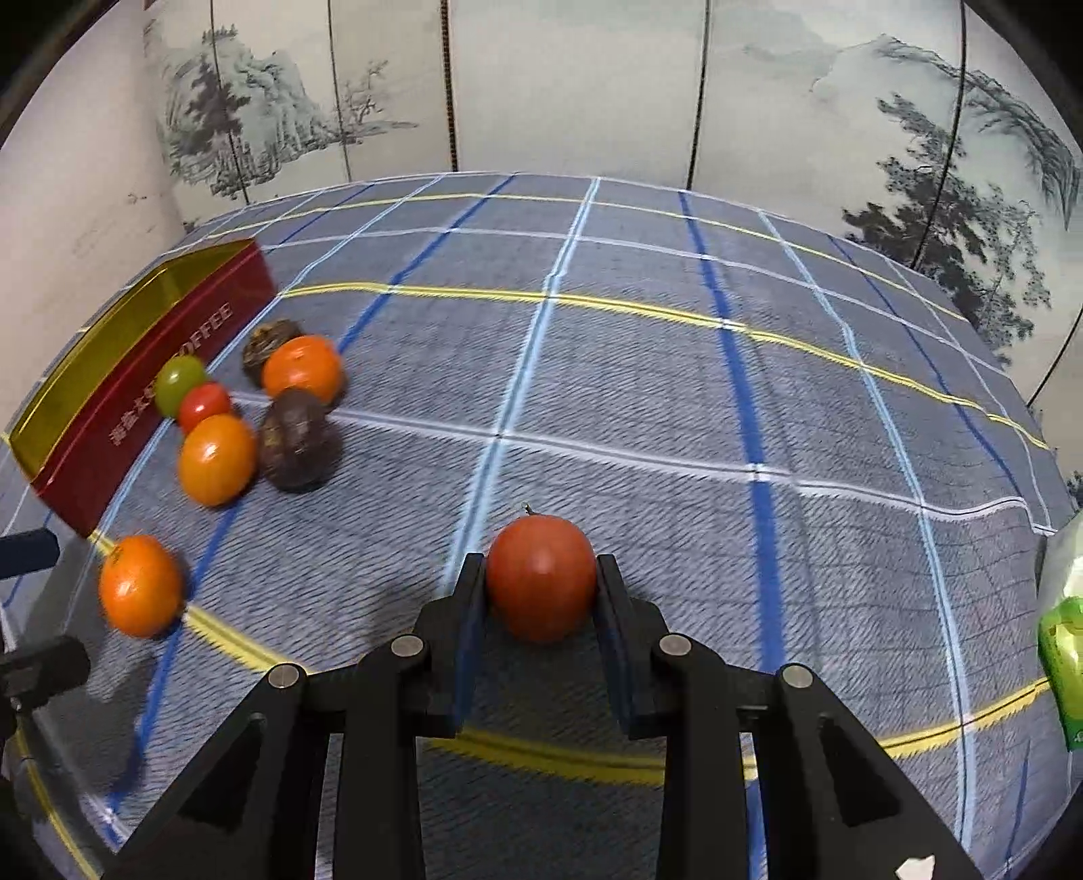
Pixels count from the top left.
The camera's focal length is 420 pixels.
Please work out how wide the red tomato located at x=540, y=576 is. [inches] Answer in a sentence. For the red tomato located at x=540, y=576, the width is 1.1 inches.
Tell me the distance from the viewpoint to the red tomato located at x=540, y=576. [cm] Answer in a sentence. The red tomato located at x=540, y=576 has a depth from the camera of 9.8 centimeters.
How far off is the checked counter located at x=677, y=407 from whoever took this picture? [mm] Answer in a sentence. The depth of the checked counter located at x=677, y=407 is 175 millimeters.
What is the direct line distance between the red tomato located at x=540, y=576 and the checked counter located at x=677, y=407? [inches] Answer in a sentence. A string stretched from the red tomato located at x=540, y=576 to the checked counter located at x=677, y=407 would measure 4.3 inches.
